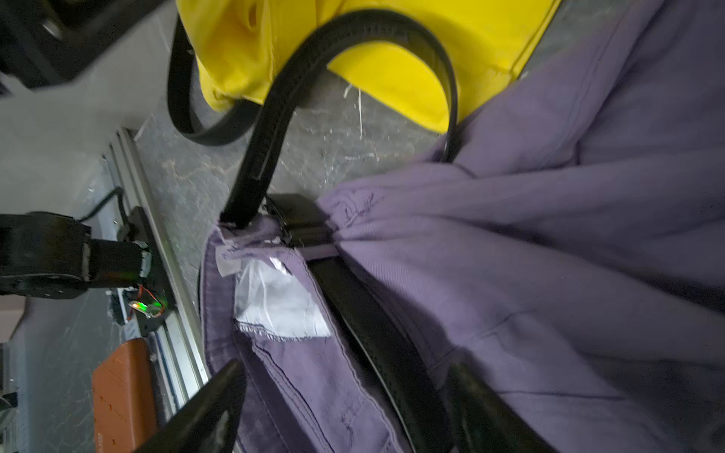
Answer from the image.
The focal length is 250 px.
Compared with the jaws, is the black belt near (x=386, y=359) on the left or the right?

Right, I think.

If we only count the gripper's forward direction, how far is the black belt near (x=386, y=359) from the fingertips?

3.2 cm forward.

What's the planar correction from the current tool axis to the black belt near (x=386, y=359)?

You'd move 1.9 cm right and 3.6 cm down.

